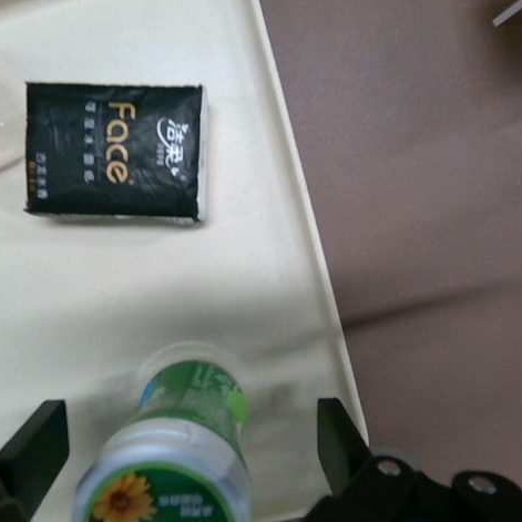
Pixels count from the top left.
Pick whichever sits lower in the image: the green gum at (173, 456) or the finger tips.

The green gum at (173, 456)

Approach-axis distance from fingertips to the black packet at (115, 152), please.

2.5 centimetres

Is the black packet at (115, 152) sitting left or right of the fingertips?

Left

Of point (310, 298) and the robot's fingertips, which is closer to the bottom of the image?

The robot's fingertips

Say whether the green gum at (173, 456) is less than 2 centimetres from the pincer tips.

No

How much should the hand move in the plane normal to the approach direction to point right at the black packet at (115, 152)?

3.3 centimetres to the left; 9.2 centimetres up

